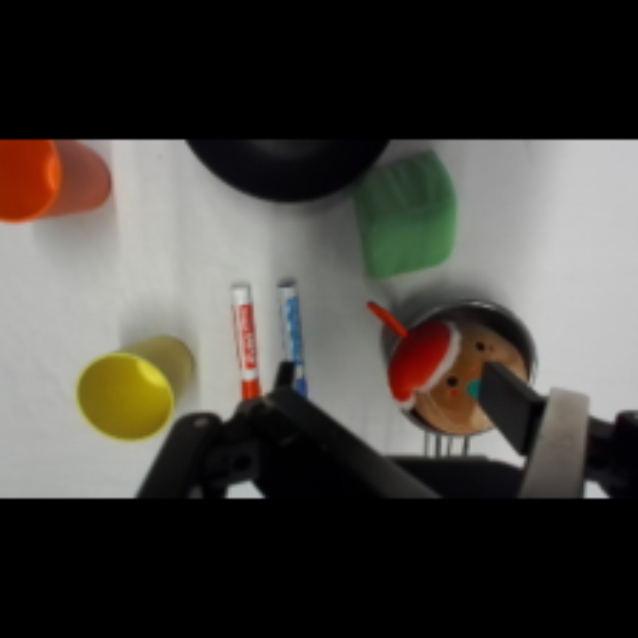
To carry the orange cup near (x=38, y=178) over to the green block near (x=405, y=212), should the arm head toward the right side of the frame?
yes

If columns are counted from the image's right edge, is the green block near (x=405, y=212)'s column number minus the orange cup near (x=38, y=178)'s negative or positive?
negative

